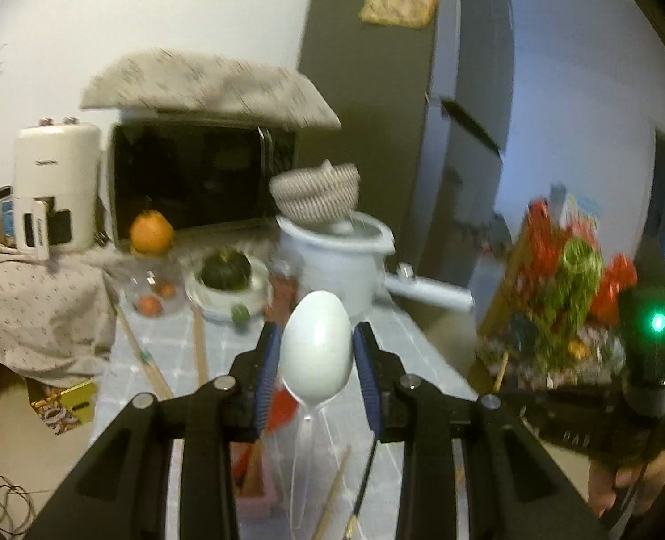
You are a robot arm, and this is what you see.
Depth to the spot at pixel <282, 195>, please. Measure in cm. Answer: Around 48.1 cm.
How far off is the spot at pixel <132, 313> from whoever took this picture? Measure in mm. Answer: Around 427 mm.
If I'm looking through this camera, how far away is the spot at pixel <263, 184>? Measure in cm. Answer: Around 61.2 cm.
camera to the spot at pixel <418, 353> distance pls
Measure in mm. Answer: Around 497 mm.
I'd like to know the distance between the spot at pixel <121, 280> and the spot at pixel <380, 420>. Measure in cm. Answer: Around 62.1 cm.
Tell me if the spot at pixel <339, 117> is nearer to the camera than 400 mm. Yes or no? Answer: No.
